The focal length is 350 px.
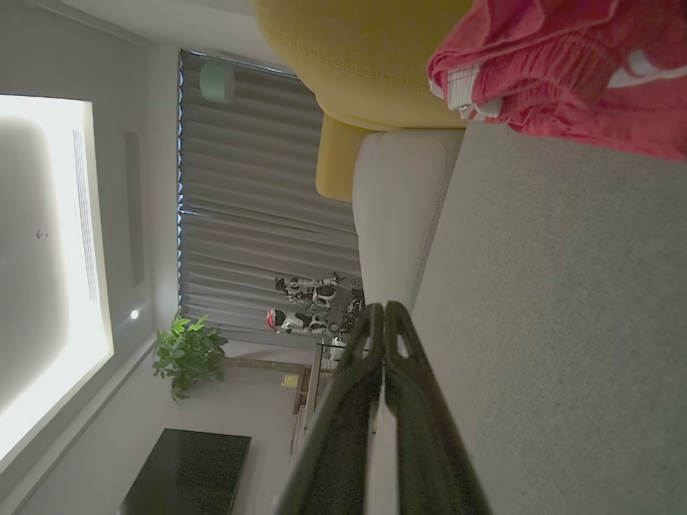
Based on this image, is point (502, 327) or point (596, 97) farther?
point (502, 327)

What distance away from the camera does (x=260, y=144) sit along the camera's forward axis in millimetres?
3740

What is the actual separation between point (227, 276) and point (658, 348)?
4.325m

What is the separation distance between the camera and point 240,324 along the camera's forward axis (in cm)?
437.0

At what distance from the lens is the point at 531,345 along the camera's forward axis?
191 mm

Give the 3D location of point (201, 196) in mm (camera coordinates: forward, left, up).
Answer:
(3930, 1477, 632)

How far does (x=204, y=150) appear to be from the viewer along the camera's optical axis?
3.790 metres

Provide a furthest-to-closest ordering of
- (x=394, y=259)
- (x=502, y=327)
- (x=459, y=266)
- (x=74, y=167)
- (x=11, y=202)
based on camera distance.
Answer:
(x=74, y=167) → (x=11, y=202) → (x=394, y=259) → (x=459, y=266) → (x=502, y=327)

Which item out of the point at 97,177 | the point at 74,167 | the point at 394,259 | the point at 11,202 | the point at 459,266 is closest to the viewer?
the point at 459,266

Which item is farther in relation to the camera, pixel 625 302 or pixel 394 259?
pixel 394 259

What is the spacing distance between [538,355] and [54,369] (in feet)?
11.320

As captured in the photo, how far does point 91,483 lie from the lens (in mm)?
2523

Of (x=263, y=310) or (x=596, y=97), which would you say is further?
(x=263, y=310)

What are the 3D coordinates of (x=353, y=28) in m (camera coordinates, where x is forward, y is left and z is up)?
(0.474, -0.014, 0.294)

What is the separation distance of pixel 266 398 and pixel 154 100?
3.067 meters

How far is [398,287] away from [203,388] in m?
3.484

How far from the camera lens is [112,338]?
3.612 m

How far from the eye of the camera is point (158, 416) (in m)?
3.193

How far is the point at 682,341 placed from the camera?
113 mm

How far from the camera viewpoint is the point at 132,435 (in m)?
2.962

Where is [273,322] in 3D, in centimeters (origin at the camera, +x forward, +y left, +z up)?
(405.1, 78.3, -74.6)

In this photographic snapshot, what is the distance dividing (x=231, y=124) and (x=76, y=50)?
128.8cm

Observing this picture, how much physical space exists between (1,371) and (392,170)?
108.38 inches
